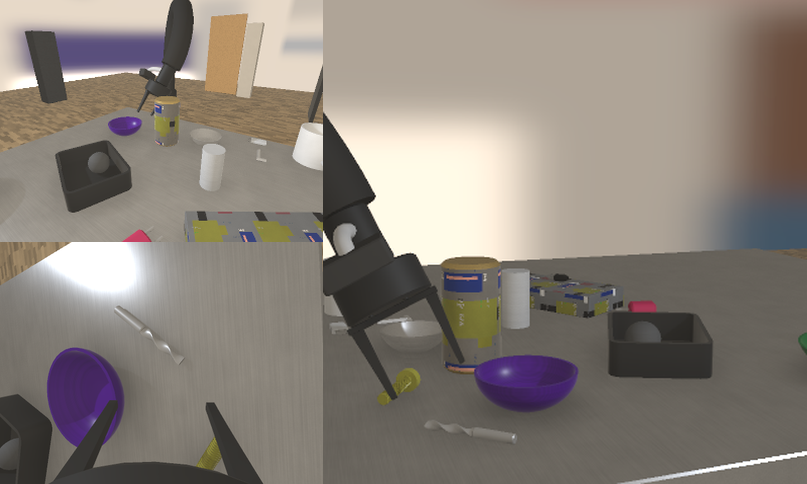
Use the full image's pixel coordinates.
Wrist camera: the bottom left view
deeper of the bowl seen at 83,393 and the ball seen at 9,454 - the ball
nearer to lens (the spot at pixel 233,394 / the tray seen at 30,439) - the spot at pixel 233,394
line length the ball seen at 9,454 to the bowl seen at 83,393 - 15.5 centimeters
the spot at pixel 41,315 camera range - 23.9 centimeters
